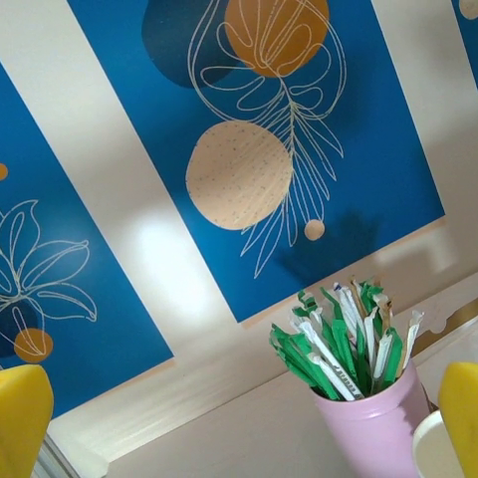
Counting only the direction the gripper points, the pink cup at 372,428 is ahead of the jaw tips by 7.2 inches.
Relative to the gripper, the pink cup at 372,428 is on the right.
